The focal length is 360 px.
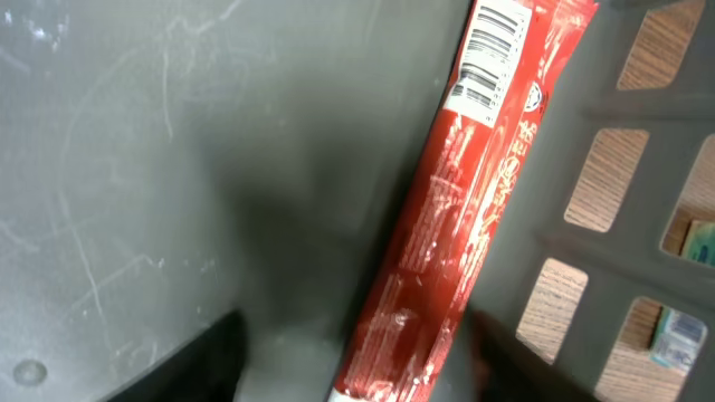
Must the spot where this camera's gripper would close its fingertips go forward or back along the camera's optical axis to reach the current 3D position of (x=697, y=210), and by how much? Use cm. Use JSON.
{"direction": "forward", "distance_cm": 7.0}

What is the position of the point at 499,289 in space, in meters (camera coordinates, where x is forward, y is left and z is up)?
(0.116, -0.046, -0.028)

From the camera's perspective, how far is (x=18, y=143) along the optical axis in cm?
7.8

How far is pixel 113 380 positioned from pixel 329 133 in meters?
0.09

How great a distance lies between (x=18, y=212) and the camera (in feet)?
0.26

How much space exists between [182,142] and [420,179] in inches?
2.39

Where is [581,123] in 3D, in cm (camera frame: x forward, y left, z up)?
(10.8, -6.7, 2.4)

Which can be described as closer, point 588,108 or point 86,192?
point 86,192

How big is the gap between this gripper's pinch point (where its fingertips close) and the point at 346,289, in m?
0.01

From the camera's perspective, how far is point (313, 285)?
0.336 ft

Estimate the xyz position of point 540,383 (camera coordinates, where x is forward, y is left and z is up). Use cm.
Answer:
(6.0, -3.1, -3.0)

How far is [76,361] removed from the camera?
8.9 cm

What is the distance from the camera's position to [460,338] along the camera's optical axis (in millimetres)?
121

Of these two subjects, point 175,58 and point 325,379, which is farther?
point 325,379

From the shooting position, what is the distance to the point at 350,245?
103 mm

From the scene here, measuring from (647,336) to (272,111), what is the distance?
0.708 feet

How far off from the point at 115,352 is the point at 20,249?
3.3 cm

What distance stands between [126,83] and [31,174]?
2.9 cm

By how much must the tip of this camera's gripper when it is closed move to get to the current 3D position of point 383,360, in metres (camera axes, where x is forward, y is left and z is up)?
(0.004, -0.008, -0.010)

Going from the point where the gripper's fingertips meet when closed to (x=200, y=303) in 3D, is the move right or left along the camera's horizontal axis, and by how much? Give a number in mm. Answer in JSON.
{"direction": "left", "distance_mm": 40}

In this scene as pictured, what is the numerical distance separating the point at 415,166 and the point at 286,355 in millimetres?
66

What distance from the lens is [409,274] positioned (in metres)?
0.10

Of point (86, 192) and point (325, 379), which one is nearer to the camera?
point (86, 192)

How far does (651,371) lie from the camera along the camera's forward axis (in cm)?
19.2

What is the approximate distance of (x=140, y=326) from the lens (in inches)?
3.61
